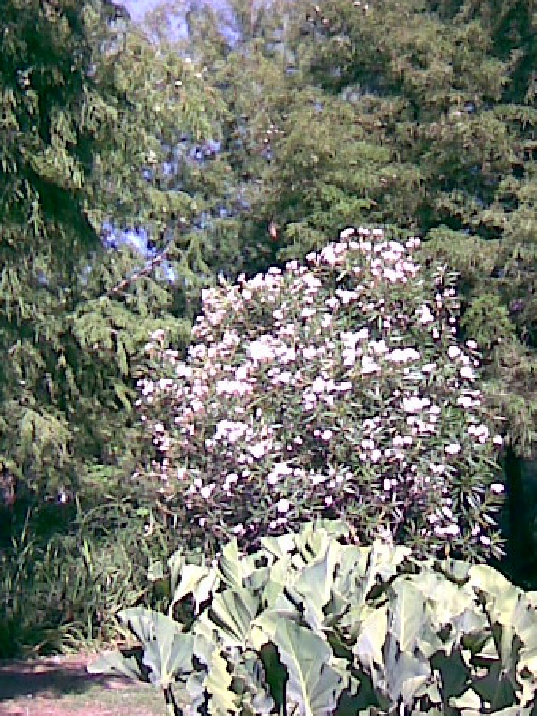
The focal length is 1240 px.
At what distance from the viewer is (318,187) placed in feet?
36.3

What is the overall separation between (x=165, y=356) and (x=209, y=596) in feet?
19.2

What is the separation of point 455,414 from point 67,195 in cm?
448

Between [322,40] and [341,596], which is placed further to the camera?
[322,40]

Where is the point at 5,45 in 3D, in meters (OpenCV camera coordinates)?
(-1.13, -1.34, 5.43)

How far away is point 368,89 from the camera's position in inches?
462

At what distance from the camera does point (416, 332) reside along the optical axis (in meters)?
9.70

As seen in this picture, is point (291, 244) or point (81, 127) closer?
point (81, 127)

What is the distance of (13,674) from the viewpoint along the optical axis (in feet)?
28.6

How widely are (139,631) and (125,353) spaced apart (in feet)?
22.5

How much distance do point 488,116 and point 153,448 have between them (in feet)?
13.1

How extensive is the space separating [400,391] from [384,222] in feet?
8.80

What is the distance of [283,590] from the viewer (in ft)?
13.9

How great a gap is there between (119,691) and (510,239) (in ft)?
15.8

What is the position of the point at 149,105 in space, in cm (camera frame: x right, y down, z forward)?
(-60, -128, 640)

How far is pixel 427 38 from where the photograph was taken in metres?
10.8

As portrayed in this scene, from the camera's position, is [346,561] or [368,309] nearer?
[346,561]

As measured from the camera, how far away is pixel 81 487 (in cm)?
1080

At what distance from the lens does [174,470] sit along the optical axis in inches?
380

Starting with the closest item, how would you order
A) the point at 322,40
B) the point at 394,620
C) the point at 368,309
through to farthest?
1. the point at 394,620
2. the point at 368,309
3. the point at 322,40

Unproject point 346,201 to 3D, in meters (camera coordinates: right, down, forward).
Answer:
(0.69, -1.38, 10.99)

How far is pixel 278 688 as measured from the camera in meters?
3.94

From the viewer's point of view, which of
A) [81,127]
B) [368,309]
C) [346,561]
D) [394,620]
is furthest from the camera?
[368,309]
